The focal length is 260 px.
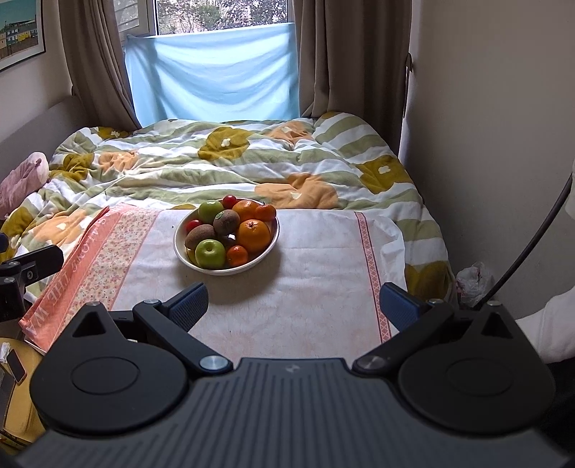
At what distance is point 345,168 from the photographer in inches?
38.88

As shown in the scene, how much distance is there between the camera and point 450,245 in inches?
38.04

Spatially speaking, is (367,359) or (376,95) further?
(376,95)

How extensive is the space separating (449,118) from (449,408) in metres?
1.183

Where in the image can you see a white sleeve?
[546,334]

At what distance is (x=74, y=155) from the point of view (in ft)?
3.518

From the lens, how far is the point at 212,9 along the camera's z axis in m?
1.207

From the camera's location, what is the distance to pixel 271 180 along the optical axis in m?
0.998

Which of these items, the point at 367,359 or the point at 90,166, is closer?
the point at 367,359

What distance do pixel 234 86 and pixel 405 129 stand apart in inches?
42.26

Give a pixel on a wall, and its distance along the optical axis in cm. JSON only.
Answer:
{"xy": [495, 126], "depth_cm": 63.7}

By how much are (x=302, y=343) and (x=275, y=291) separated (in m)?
0.102

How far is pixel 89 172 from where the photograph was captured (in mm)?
1020

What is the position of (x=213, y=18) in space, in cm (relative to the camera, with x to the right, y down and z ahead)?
(-47.7, -124.3, 124.7)

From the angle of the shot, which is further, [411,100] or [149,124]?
[149,124]

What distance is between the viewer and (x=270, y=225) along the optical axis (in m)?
0.509

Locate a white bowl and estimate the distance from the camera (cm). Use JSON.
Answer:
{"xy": [179, 252], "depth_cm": 44.2}

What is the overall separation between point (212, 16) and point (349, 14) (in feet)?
2.763

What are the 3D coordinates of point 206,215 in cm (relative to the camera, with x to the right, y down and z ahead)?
(-16.3, -1.2, 50.2)

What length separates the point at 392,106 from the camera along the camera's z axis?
1.358 meters
